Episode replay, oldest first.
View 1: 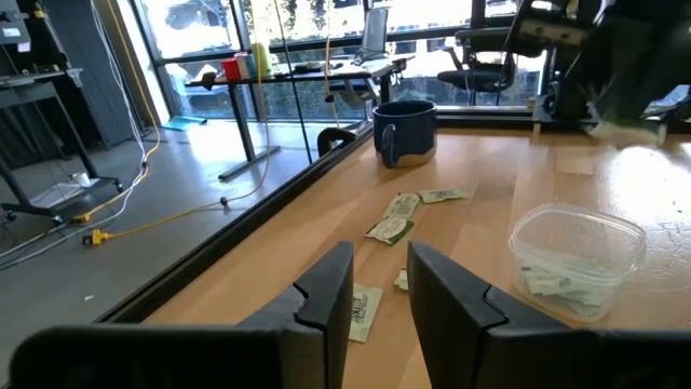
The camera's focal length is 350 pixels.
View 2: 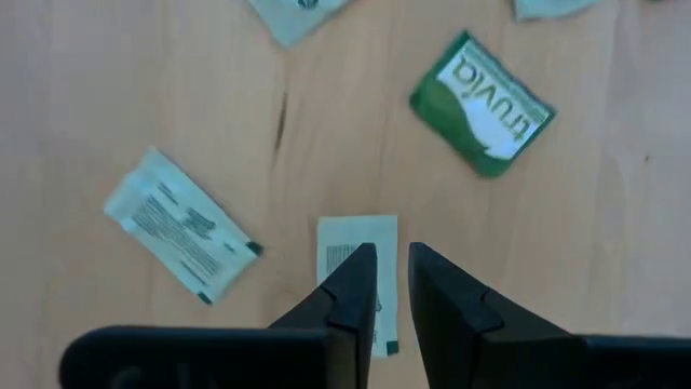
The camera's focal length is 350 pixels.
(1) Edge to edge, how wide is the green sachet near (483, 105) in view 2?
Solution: 5.2 cm.
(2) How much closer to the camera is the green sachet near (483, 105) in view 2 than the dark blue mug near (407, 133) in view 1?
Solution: 39.7 cm.
